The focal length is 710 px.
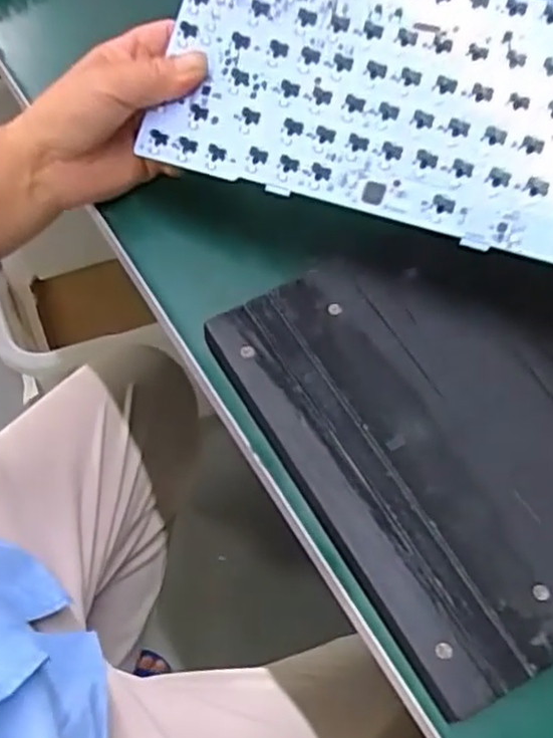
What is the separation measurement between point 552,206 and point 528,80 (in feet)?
0.214

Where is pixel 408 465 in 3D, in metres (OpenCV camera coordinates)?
(0.069, 0.053, 0.374)

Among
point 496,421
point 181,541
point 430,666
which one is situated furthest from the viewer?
point 181,541

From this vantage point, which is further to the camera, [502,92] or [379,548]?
[502,92]

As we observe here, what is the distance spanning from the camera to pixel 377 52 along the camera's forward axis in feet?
1.374

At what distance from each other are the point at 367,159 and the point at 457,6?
8.4cm

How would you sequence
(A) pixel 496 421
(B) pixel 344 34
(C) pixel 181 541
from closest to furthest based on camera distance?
1. (A) pixel 496 421
2. (B) pixel 344 34
3. (C) pixel 181 541

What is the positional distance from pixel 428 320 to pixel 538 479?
0.109m

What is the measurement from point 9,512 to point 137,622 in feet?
0.701

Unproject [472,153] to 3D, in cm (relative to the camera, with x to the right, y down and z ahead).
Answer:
(9.8, -10.5, 39.7)

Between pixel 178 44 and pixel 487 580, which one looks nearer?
pixel 487 580

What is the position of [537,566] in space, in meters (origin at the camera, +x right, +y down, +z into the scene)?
(0.129, 0.100, 0.349)

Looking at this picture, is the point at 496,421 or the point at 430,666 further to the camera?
the point at 496,421

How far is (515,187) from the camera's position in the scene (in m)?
0.391

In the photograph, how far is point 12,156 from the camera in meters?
0.430

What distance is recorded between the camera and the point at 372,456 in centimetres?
37.7

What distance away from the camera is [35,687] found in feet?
1.135

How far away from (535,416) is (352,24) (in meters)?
0.231

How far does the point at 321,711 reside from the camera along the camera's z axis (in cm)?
52.9

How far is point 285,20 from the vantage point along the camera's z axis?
0.435 metres

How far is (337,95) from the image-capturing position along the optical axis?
0.420m

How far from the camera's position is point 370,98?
416 mm

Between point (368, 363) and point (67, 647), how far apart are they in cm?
26.3
